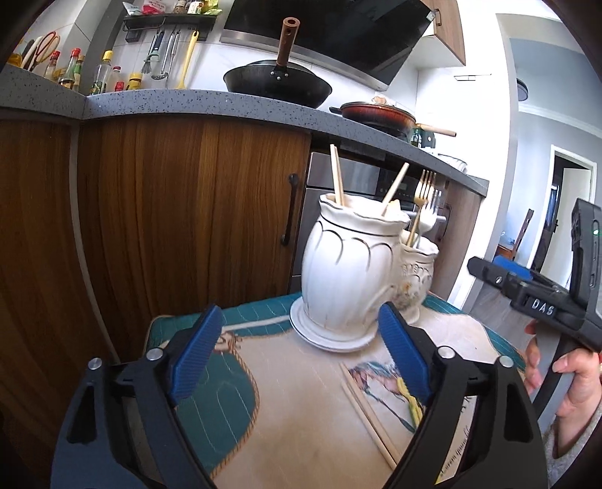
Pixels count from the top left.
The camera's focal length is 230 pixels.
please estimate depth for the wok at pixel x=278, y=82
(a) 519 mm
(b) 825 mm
a
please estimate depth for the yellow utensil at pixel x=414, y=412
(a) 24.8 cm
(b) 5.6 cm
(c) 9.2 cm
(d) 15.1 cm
d
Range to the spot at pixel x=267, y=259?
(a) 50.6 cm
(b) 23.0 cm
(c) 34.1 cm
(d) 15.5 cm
a
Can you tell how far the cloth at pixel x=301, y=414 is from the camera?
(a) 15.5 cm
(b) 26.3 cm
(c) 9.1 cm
a
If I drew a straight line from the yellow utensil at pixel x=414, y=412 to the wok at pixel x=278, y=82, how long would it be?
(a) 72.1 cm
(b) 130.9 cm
a
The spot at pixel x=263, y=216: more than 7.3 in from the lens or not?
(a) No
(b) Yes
b
